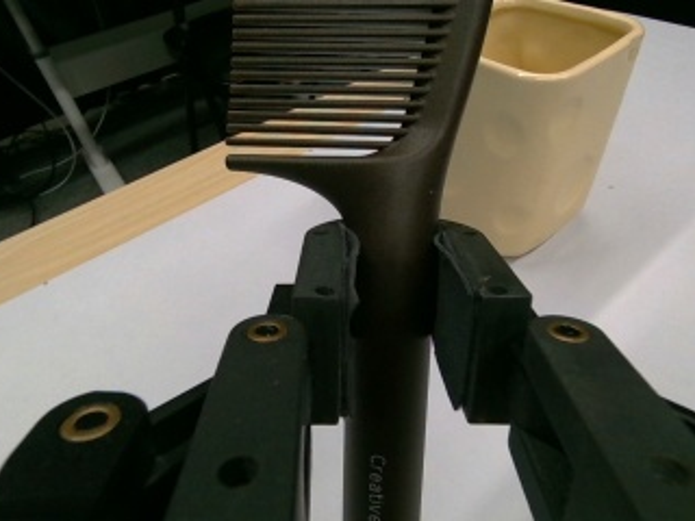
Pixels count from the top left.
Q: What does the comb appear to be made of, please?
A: Probably plastic.
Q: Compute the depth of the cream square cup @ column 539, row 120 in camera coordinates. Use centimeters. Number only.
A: 19.5
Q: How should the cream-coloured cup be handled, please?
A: Gently, to avoid chipping it.
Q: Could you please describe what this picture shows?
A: A robot gripper holds an item by its handle above a white table, with another object standing behind it.
